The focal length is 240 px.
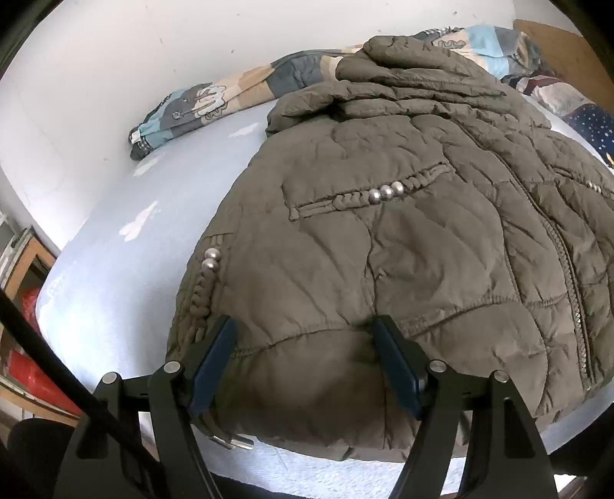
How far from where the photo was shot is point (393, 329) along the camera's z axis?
94mm

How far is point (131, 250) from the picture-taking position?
0.907 ft

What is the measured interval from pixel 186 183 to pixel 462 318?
0.42 m

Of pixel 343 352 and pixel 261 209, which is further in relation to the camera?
pixel 261 209

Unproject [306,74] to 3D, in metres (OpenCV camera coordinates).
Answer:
(0.001, -0.582, 0.590)

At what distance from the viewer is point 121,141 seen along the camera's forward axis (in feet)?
2.14

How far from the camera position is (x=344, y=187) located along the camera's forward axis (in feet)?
0.56

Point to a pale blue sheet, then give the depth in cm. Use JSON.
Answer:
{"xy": [115, 268], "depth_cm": 26.3}

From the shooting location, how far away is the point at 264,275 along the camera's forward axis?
134mm

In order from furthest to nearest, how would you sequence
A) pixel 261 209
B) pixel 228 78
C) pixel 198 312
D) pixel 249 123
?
pixel 228 78, pixel 249 123, pixel 261 209, pixel 198 312

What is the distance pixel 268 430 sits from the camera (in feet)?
0.28

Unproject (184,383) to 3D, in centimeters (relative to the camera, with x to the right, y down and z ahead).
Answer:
(-4.2, 4.3, 6.5)

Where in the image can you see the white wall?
(115, 57)

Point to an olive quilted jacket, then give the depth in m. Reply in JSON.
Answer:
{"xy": [383, 245], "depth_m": 0.135}

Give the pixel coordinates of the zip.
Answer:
[571, 276]

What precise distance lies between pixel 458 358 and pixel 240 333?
10.7 centimetres

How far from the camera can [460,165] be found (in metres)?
0.15

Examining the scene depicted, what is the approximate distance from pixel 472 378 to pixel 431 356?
0.03m

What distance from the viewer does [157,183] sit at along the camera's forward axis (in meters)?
0.43

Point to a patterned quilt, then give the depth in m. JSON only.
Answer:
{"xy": [215, 100], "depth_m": 0.632}

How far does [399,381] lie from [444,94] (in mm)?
345

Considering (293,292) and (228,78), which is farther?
(228,78)
